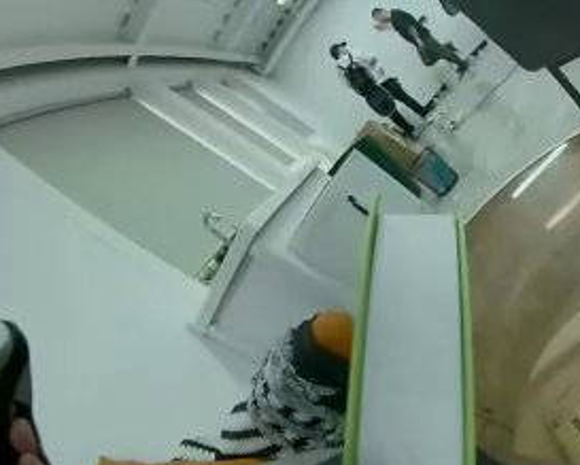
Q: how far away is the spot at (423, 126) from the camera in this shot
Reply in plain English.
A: 4.19m.
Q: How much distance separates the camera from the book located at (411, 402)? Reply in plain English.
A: About 0.07m.
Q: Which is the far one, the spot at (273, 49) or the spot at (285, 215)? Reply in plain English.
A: Farther: the spot at (273, 49)
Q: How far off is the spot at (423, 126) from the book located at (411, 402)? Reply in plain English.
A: roughly 4.75m
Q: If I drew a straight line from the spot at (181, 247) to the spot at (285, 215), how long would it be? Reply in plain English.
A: About 0.88m apart.
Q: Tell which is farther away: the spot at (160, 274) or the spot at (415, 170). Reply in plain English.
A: The spot at (415, 170) is the more distant one.
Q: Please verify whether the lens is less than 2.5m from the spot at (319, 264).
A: Yes.
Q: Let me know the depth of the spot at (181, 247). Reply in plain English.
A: Its depth is about 1.85m.
